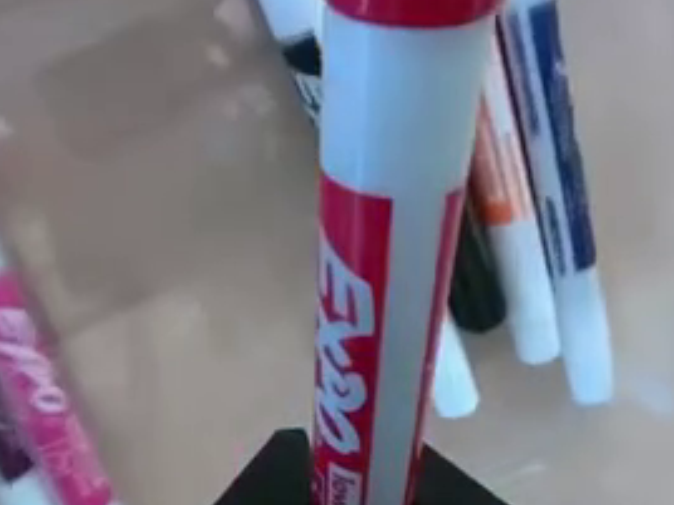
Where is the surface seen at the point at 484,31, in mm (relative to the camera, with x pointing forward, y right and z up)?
(56, 9, 14)

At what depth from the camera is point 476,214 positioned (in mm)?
149

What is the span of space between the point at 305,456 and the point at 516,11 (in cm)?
8.3

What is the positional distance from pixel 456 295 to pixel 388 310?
0.09 m

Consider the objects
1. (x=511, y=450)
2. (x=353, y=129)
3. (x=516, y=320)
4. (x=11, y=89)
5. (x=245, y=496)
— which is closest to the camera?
(x=353, y=129)

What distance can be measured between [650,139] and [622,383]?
5.4 cm

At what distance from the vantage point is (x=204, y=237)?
14.6 cm

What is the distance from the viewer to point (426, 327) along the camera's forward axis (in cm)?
6.8

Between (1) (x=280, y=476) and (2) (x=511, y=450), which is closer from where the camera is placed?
(1) (x=280, y=476)

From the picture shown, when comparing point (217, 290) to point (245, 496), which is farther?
point (217, 290)

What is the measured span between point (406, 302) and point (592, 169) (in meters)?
0.11

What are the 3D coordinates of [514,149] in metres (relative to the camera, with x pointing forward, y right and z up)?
(0.144, 0.030, 0.017)

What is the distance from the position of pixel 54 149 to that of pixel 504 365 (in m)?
0.10

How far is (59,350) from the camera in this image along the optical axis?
14.4 centimetres

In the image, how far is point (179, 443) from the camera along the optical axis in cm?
15.5

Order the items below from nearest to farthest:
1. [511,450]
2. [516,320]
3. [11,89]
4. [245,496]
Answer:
1. [245,496]
2. [11,89]
3. [516,320]
4. [511,450]

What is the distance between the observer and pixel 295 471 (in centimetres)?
8.9

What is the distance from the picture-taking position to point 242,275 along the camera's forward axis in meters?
0.15

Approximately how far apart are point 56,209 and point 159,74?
0.03 metres

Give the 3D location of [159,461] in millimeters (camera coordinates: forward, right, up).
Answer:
(155, -35, -41)

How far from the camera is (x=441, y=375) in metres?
0.16

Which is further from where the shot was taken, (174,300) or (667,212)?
(667,212)

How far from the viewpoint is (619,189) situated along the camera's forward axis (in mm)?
169
